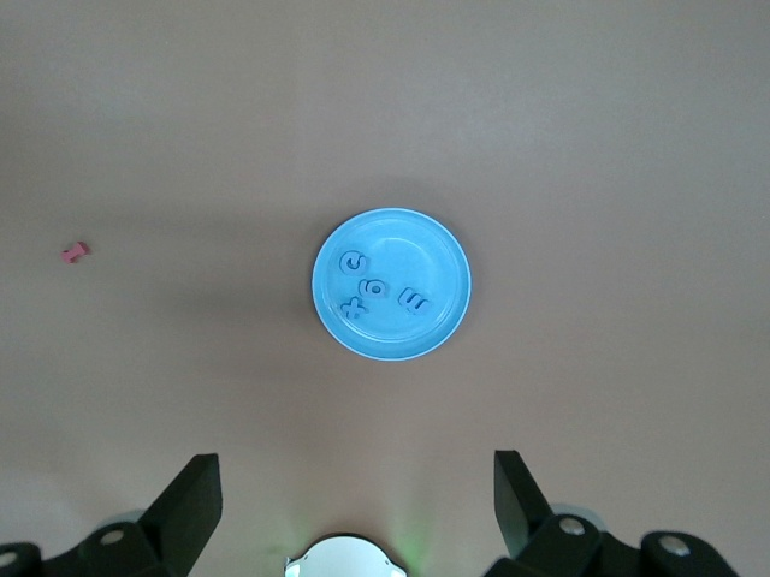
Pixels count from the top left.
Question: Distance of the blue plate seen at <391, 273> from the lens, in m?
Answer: 0.599 m

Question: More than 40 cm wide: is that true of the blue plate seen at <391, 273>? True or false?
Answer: false

